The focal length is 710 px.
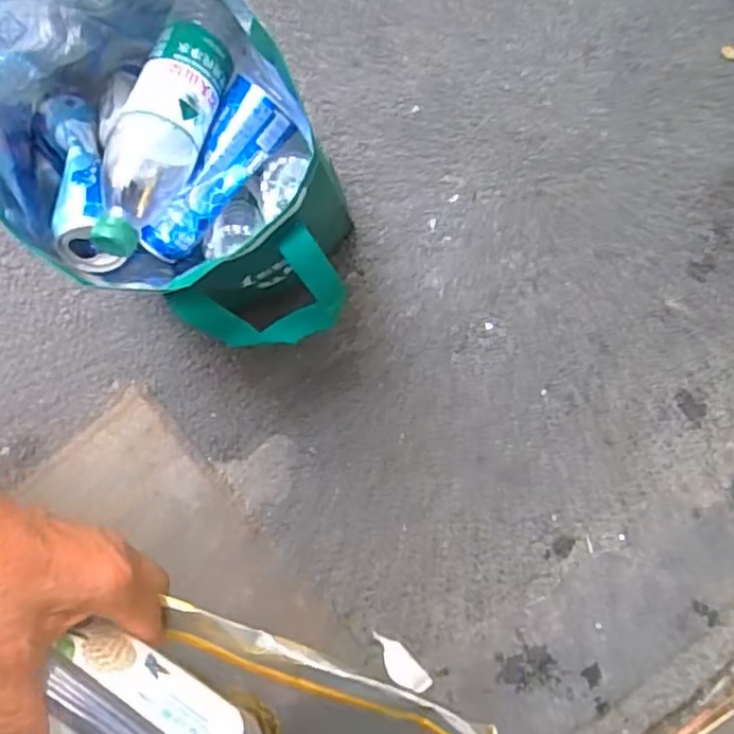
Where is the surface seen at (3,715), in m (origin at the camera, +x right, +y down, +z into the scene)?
(-0.167, 0.161, 0.328)

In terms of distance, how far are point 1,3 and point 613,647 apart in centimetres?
83.1

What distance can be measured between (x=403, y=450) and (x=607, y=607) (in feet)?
0.92

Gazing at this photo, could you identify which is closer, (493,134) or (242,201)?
(242,201)

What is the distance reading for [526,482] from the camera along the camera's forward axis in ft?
2.61

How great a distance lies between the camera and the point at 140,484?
781mm

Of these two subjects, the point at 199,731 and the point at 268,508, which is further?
the point at 268,508

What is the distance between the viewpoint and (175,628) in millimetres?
419

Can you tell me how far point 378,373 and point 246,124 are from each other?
33.3 centimetres

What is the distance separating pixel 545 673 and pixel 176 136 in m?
0.65

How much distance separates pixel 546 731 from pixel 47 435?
639 mm

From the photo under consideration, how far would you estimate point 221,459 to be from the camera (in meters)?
0.80

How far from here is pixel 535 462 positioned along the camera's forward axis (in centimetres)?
79.7

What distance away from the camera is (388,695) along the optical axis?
426 mm

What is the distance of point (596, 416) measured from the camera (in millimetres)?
804

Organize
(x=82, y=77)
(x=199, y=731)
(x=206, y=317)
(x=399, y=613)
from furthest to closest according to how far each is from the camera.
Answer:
(x=399, y=613) > (x=82, y=77) > (x=206, y=317) > (x=199, y=731)

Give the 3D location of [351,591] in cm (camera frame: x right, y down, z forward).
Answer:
(-1.7, 24.7, 78.3)

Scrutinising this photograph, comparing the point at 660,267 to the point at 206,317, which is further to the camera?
the point at 660,267

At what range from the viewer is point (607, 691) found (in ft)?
2.53

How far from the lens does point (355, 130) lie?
2.770 feet

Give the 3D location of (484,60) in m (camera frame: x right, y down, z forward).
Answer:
(0.141, -0.367, 0.853)

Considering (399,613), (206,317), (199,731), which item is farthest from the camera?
(399,613)

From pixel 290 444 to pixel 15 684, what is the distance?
483 mm
